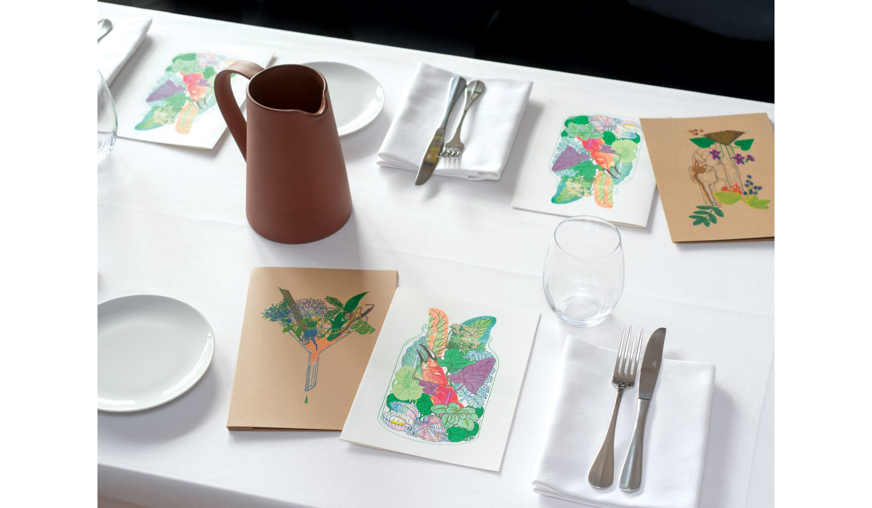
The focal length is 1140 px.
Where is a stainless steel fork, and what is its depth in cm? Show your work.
Location: (621, 383)
Endpoints: (598, 487), (631, 326)
Apparent size = √((631 − 598)² + (487 − 326)²) = 164 px
True size ≈ 17.2 cm
Depth = focal length × true size ÷ apparent size = 1140 × 17.2 ÷ 164 = 119.6 cm
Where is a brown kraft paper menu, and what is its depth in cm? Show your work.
Location: (305, 345)
Endpoints: (251, 429), (356, 269)
Apparent size = √((356 − 251)² + (429 − 269)²) = 191 px
True size ≈ 20.8 cm
Depth = focal length × true size ÷ apparent size = 1140 × 20.8 ÷ 191 = 124.1 cm
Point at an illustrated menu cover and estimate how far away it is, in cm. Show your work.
Location: (444, 378)
Endpoints: (365, 445), (517, 309)
Apparent size = √((517 − 365)² + (445 − 309)²) = 204 px
True size ≈ 21.7 cm
Depth = focal length × true size ÷ apparent size = 1140 × 21.7 ÷ 204 = 121.3 cm
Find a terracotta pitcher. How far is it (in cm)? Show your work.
Location: (288, 151)
Endpoints: (256, 64), (314, 240)
Apparent size = √((314 − 256)² + (240 − 64)²) = 185 px
True size ≈ 21.2 cm
Depth = focal length × true size ÷ apparent size = 1140 × 21.2 ÷ 185 = 130.6 cm
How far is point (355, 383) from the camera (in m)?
1.217
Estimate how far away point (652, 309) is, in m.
1.283
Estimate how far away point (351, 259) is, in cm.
135.0
